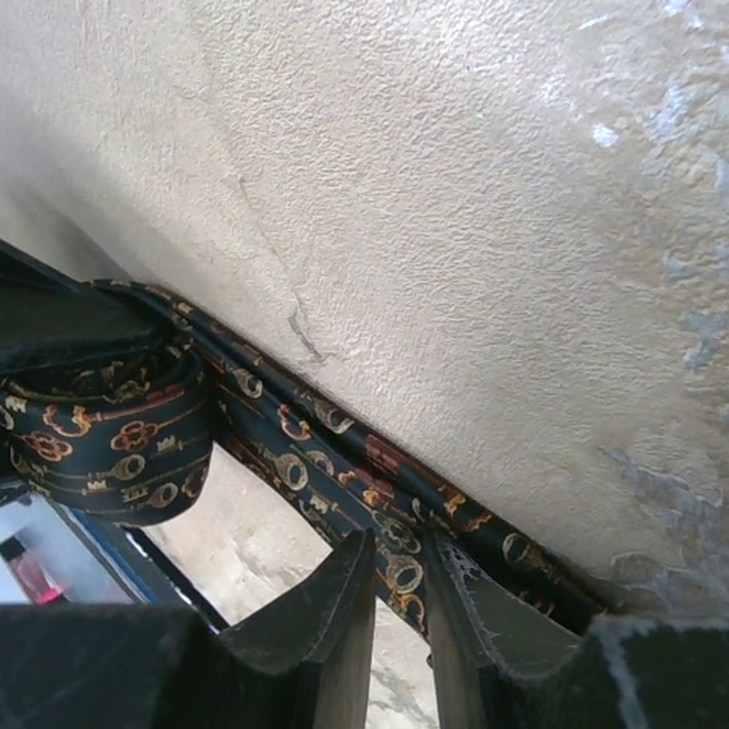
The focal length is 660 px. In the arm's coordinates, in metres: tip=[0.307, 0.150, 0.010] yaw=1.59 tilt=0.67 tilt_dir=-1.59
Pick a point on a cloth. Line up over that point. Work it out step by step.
Cloth: pixel (110, 426)
Spot straight below the gripper: (404, 530)
Error right in the picture ≈ -0.071 m
Error up in the picture ≈ 0.008 m
Picture right, in the arm's axes = (cos(yaw), sin(yaw)) = (cos(1.59), sin(1.59)) = (-0.019, 1.000)
Picture up, in the arm's axes = (-sin(yaw), cos(yaw)) = (-1.000, -0.019)
Move = error right × picture right + error up × picture up = -0.071 × (-0.019, 1.000) + 0.008 × (-1.000, -0.019) = (-0.007, -0.071) m
Goal = tip + move = (0.307, 0.150) + (-0.007, -0.071) = (0.300, 0.079) m
Distance to move = √((-0.007)² + (-0.071)²) = 0.071 m
Already lined up (within 0.02 m)? 0.071 ≥ 0.02, so no
